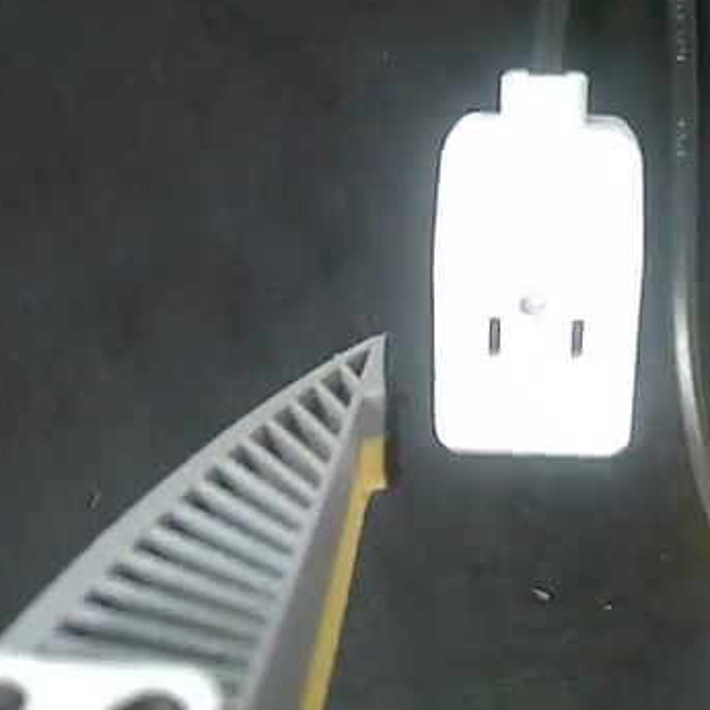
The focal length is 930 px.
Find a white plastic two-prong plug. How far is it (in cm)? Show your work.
Location: (542, 178)
Opposite edges: (530, 454), (546, 74)
Apparent size = sqrt((546 - 530)**2 + (454 - 74)**2) = 380 px
True size ~ 5.5 cm
Depth = focal length * true size / apparent size = 930 * 5.5 / 380 = 13.5 cm
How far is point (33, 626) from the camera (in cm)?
7.8
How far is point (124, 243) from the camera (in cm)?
15.7
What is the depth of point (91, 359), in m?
0.164
